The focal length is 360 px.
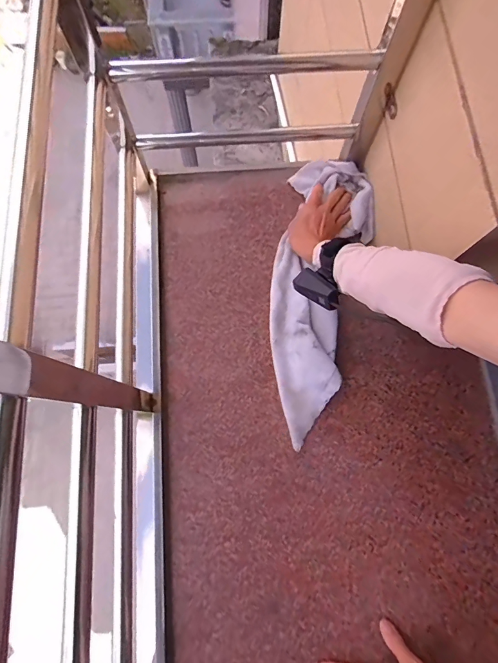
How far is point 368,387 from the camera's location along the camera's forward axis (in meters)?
0.53

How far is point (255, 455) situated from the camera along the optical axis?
508 mm

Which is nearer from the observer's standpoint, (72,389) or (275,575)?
(72,389)

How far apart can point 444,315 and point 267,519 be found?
352 millimetres

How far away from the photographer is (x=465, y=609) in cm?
46.1

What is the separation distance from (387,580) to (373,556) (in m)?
0.03

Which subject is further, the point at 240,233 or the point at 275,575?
the point at 240,233

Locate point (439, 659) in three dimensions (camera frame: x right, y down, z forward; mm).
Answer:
(238, 411, 452)

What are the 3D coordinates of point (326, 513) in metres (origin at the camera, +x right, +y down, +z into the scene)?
(0.105, 0.247, 0.488)

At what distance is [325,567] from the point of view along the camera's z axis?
0.47 m

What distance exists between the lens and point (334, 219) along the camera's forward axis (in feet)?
1.88

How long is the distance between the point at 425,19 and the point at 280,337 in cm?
40.1

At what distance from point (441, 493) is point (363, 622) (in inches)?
7.64

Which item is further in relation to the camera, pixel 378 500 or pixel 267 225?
pixel 267 225

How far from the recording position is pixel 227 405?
1.726 feet

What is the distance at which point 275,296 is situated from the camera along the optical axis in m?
0.55

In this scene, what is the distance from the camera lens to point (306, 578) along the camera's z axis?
47.1 centimetres

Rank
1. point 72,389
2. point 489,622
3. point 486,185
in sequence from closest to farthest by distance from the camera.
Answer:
point 72,389
point 486,185
point 489,622

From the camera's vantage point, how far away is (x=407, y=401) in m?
0.52

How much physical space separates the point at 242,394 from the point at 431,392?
0.28 meters

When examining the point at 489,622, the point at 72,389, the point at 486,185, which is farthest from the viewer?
the point at 489,622

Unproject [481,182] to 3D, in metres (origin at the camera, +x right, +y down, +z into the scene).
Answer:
(0.211, -0.135, 0.328)

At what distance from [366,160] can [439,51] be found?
0.624 feet
